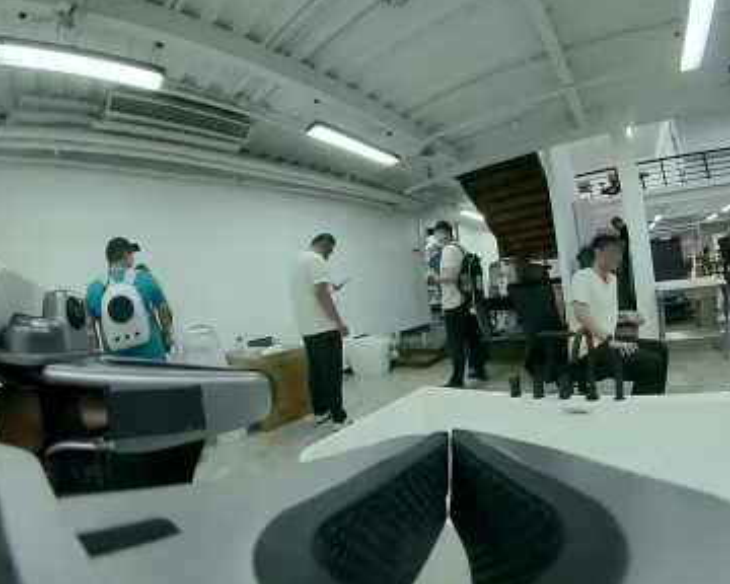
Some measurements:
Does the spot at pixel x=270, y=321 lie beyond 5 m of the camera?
No
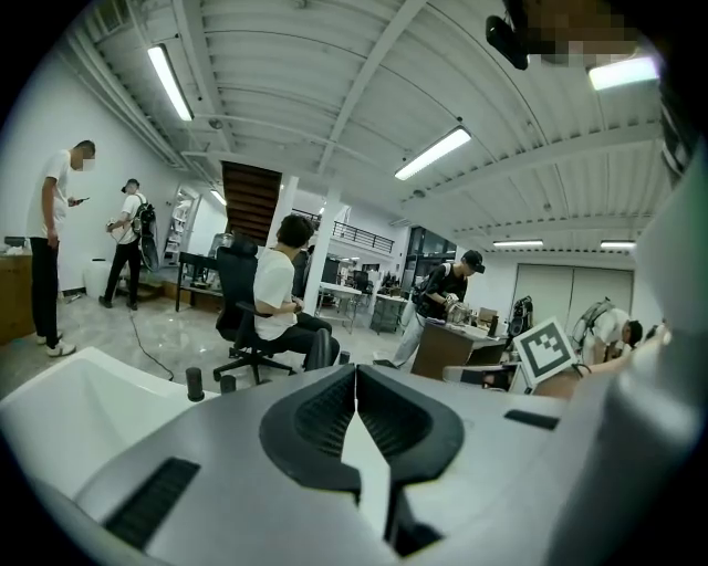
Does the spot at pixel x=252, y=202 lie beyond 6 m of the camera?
No
